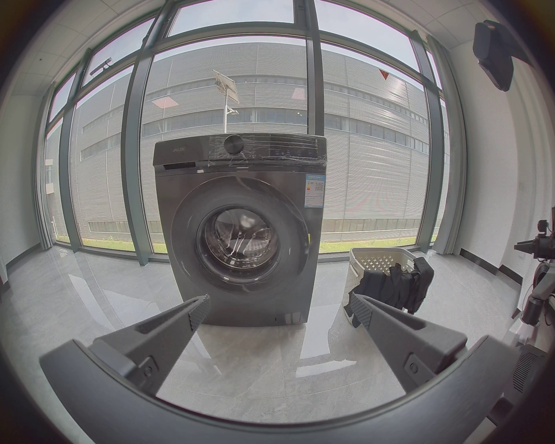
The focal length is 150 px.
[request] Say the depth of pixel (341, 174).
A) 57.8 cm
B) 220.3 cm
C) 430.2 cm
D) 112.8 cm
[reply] D)
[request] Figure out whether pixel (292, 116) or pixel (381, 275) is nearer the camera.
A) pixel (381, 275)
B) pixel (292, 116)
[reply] A)
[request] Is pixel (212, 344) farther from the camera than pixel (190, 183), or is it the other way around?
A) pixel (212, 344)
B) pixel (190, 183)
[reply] A)
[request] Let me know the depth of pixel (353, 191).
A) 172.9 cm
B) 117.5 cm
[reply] B)
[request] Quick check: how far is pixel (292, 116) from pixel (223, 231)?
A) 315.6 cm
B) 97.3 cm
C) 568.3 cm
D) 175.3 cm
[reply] B)
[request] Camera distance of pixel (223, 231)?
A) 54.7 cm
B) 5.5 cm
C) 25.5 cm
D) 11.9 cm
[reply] A)
